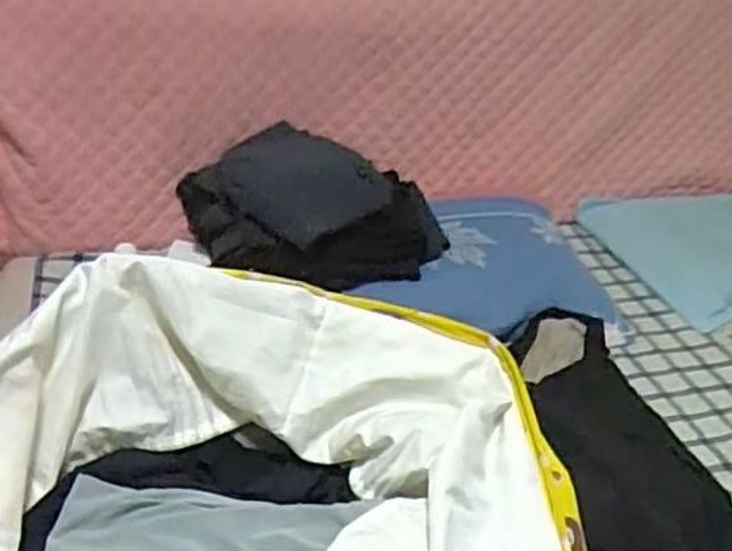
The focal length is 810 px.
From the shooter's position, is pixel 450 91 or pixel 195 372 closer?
pixel 195 372

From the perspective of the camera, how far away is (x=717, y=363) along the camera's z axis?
1.463 m

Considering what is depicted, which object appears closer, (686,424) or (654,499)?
(654,499)

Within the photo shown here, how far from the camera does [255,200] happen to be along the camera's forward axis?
1423 mm

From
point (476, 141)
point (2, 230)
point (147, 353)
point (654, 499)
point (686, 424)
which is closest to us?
point (147, 353)

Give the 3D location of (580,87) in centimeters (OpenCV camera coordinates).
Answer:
(46.9, -41.3, 177.7)

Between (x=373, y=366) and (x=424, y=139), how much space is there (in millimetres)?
932

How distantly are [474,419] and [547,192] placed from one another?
3.946 ft

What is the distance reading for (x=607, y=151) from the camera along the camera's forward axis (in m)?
1.844

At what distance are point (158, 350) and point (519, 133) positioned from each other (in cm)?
118.9

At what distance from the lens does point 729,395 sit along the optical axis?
4.559 ft

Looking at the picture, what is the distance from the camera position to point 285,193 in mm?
1415

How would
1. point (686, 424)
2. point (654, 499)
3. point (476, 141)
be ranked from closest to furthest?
point (654, 499), point (686, 424), point (476, 141)

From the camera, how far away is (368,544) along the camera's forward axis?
65.8 cm

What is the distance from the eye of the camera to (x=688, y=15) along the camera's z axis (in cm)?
183.8

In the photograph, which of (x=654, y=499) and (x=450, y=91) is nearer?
(x=654, y=499)

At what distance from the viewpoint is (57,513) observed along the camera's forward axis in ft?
2.173

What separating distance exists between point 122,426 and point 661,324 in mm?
1150

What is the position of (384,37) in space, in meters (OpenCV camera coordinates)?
(0.033, -0.424, 1.454)

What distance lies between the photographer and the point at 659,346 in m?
1.482

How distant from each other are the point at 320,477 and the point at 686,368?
91.6 cm

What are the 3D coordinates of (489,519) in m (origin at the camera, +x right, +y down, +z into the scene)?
(0.109, 0.215, 0.703)

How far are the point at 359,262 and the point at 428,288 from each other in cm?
13.4
